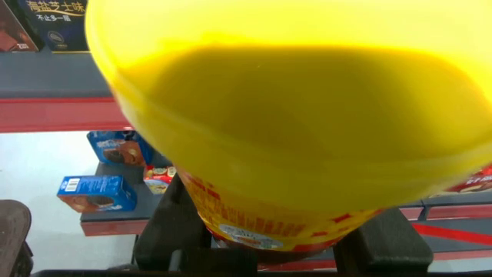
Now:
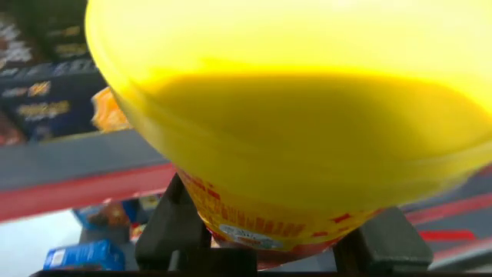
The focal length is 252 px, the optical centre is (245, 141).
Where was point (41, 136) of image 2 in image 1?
[55, 45]
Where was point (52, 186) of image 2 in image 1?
[60, 100]
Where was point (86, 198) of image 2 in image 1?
[96, 120]
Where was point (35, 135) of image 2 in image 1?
[48, 42]
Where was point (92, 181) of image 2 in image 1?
[104, 102]
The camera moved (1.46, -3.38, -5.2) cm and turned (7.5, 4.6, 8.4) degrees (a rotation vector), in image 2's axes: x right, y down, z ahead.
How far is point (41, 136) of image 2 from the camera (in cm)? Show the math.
Same point in image 1: (55, 45)
Lens distortion: small
Without the rotation = (55, 45) rotated by (-7.5, -4.6, -8.4) degrees = (18, 107)
Disparity in y = 107 - 136 = -29 px
Pixels from centre = 107 - 141 = -34 px
Depth = (focal length * move down - pixels from centre * move ahead) / disparity = (252 * (-3.38) - (-34) * (-5.2)) / (-29) = (-851.76 - 176.8) / (-29) = -1028.56 / (-29) = 35.5 cm
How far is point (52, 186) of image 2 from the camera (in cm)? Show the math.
Same point in image 1: (60, 100)
Lens distortion: small
Without the rotation = (60, 100) rotated by (-7.5, -4.6, -8.4) degrees = (26, 162)
Disparity in x = 26 - 52 = -26 px
Pixels from centre = 26 - 245 = -219 px
Depth = (focal length * move right - pixels from centre * move ahead) / disparity = (252 * 1.46 - (-219) * (-5.2)) / (-26) = (367.92 - 1138.8) / (-26) = -770.88 / (-26) = 29.6 cm
